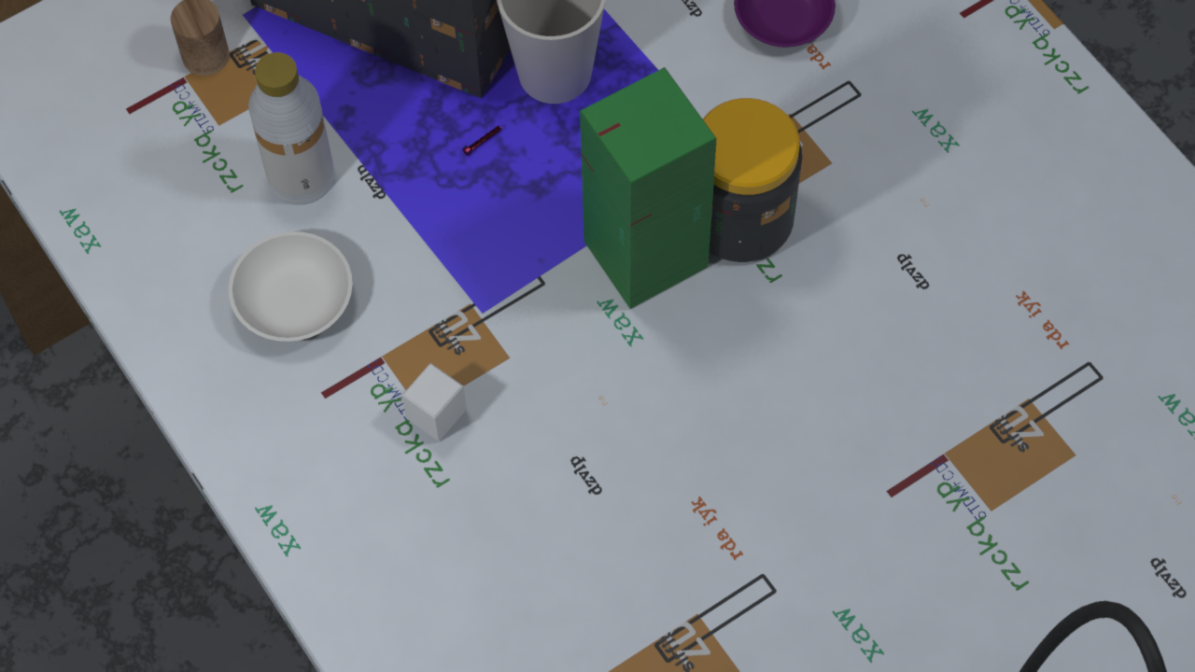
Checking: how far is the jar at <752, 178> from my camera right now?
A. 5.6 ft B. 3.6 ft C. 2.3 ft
A. 5.6 ft
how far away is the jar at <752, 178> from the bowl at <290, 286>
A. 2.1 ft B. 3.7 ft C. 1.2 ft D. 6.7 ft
C. 1.2 ft
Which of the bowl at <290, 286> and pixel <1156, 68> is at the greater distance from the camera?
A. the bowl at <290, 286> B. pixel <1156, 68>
B. pixel <1156, 68>
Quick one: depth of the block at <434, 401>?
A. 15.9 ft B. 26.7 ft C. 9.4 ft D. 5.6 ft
D. 5.6 ft
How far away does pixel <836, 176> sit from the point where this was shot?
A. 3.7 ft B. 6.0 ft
B. 6.0 ft
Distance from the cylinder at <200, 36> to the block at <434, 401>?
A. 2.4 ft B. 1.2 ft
B. 1.2 ft
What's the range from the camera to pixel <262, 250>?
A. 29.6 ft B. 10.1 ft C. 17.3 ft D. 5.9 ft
D. 5.9 ft
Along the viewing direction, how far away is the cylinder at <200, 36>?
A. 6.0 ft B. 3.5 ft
A. 6.0 ft
